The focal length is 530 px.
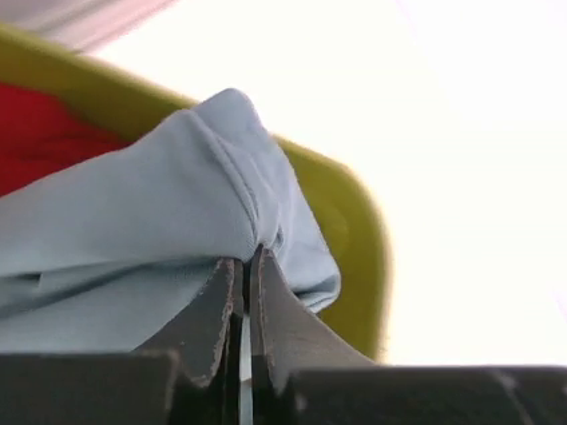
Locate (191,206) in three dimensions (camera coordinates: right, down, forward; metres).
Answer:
(-0.027, -0.002, 0.155)

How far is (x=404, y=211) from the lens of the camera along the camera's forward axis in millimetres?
640

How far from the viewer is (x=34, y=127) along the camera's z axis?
0.308 m

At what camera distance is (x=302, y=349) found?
0.081 m

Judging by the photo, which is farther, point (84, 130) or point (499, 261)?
point (499, 261)

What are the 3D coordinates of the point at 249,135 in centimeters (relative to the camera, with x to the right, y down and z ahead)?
(-1.1, -2.4, 16.3)

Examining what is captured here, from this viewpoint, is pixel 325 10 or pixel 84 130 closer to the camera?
pixel 84 130

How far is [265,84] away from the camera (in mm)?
542

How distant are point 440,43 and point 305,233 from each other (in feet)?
1.664

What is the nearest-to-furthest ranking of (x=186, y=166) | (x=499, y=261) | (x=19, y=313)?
(x=186, y=166)
(x=19, y=313)
(x=499, y=261)

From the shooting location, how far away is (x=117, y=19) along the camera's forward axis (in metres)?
0.456

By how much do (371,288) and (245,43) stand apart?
0.299m

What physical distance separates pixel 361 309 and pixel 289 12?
35.6cm

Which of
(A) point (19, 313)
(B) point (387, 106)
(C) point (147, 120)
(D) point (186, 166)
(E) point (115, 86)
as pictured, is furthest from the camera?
(B) point (387, 106)

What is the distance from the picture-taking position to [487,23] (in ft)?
1.826

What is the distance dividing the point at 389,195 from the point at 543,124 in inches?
7.21

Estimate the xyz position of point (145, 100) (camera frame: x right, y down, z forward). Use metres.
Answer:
(-0.082, -0.066, 0.306)

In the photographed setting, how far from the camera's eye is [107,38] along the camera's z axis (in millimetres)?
449

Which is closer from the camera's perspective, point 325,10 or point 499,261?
point 325,10

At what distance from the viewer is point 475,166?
26.99 inches

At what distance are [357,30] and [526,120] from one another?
0.219 meters

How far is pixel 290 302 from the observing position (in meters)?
0.104

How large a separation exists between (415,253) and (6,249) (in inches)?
20.99
